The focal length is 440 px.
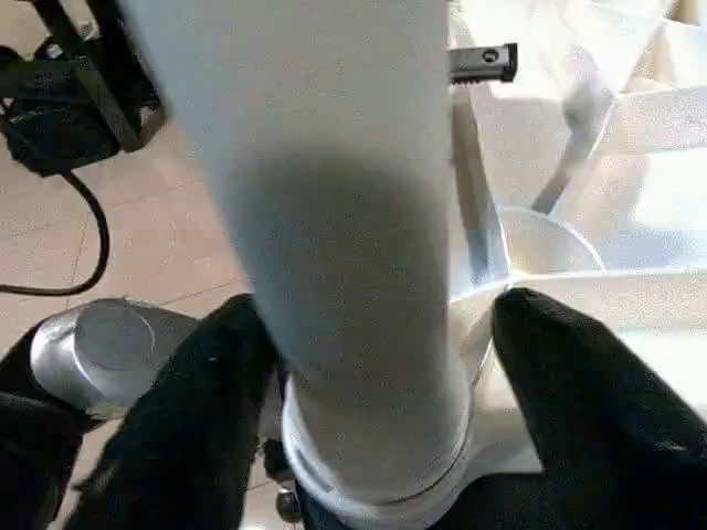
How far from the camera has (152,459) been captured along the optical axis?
0.058 metres

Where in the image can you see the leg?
(330,221)

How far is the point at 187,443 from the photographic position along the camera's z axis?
0.061m
